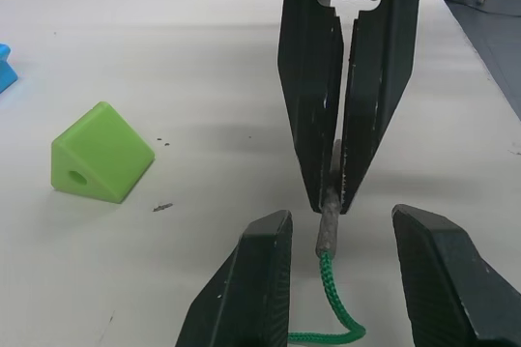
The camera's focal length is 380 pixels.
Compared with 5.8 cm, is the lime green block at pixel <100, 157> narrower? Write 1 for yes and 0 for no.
1
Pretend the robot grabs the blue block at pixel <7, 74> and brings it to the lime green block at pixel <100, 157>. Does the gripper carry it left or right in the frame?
right
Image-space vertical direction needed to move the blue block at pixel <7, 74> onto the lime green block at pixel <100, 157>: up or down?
down
